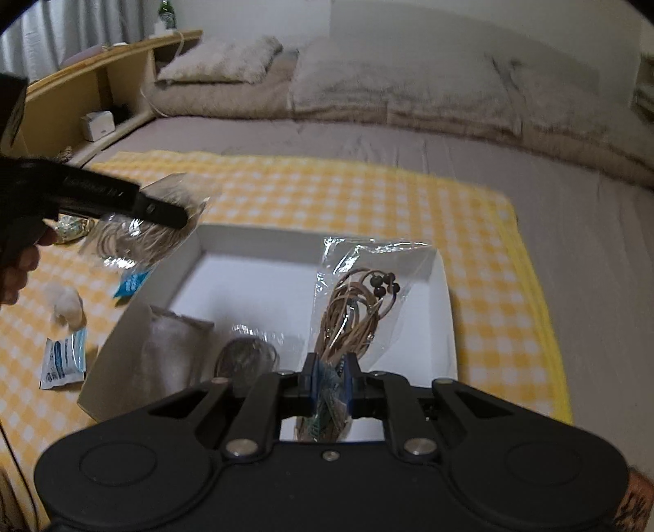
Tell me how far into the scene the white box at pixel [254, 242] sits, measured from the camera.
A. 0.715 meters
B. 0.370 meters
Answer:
B. 0.370 meters
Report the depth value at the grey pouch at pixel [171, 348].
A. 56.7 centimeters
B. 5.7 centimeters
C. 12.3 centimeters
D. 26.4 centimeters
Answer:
D. 26.4 centimeters
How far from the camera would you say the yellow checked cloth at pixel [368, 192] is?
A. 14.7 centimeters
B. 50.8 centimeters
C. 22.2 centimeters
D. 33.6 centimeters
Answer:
B. 50.8 centimeters
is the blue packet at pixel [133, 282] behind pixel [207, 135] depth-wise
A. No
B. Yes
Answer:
A. No
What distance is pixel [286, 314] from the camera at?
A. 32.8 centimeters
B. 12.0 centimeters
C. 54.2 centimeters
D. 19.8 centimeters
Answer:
A. 32.8 centimeters
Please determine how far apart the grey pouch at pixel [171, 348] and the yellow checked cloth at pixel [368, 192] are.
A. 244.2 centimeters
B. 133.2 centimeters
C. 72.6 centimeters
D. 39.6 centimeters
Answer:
D. 39.6 centimeters
